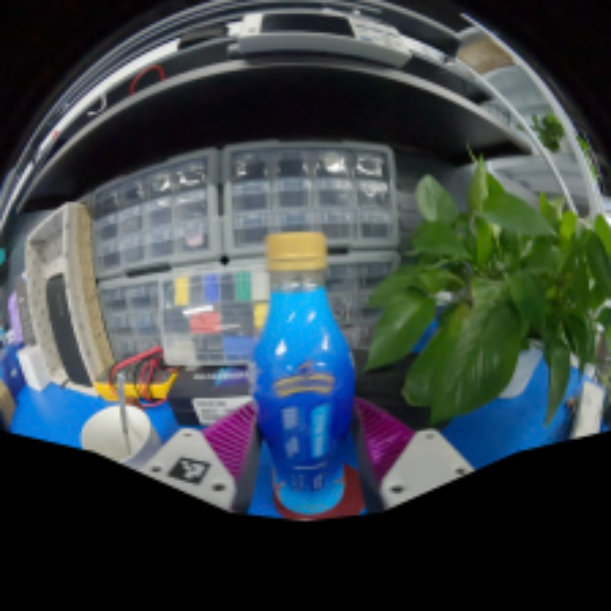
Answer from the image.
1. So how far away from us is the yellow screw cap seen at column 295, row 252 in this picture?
I'd say 4.0 inches.
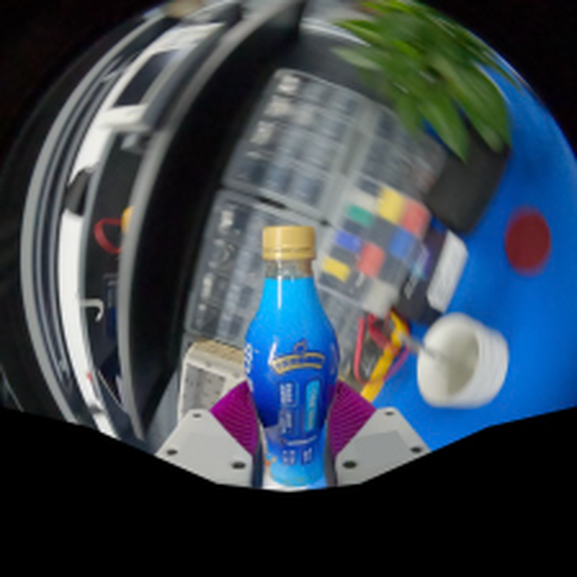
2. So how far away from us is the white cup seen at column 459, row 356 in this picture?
I'd say 6.9 inches.
